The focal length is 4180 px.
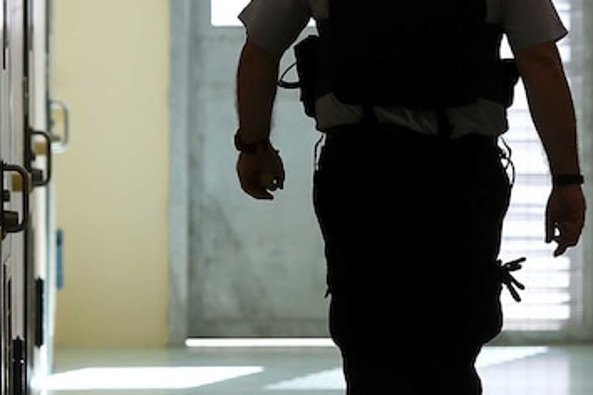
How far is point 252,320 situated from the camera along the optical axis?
15024 mm

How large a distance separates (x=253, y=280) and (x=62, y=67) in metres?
1.07

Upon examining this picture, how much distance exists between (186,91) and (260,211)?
54cm

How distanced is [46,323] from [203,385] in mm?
559

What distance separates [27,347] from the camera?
1064 centimetres

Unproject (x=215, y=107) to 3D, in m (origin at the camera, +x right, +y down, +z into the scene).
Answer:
(-0.29, -0.32, 14.83)

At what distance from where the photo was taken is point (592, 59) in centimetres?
1486

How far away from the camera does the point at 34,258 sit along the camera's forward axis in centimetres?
1154

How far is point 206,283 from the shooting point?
49.1 feet

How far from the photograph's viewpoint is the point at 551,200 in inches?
303

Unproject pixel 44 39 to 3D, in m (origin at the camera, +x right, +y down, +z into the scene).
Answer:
(-0.74, -0.46, 12.24)

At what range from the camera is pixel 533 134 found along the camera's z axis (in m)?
14.9

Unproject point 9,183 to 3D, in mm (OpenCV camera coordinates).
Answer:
(-650, -32, 9477)

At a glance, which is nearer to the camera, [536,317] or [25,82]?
[25,82]

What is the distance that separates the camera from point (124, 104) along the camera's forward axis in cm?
1472

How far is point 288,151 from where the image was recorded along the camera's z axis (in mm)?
14840

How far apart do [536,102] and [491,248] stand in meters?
0.29

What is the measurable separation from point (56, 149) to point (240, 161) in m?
6.52

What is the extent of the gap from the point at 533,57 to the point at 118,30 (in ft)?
23.4
